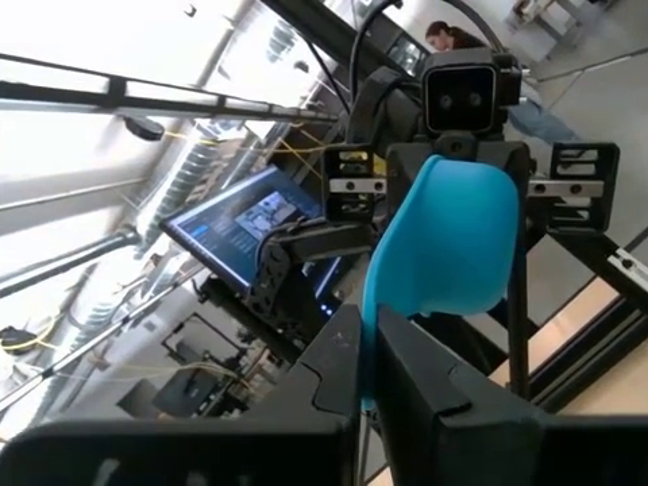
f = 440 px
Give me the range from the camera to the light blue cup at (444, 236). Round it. about 13 cm
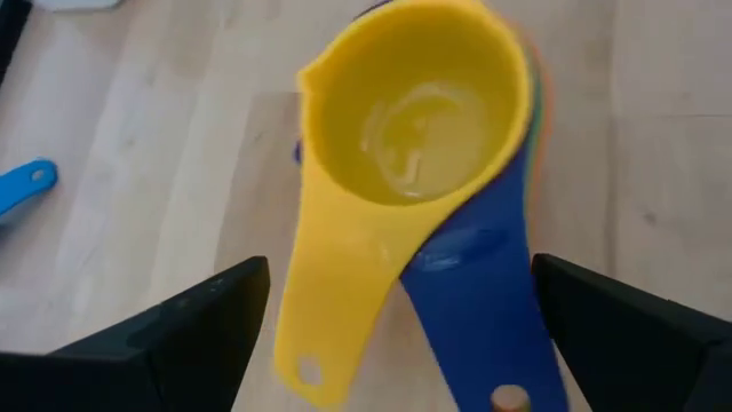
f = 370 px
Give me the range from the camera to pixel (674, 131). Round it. about 14 cm
